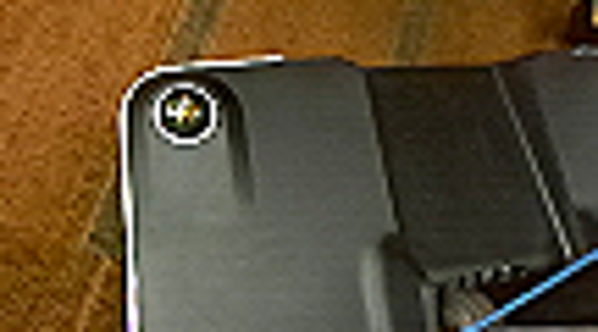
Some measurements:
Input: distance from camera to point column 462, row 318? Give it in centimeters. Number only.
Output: 38.7
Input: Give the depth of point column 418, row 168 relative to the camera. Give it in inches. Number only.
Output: 19.3
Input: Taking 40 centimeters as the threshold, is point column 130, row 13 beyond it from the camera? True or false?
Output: True.
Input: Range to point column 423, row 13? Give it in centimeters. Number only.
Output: 85.2
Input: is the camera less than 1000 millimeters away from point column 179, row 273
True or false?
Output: True.
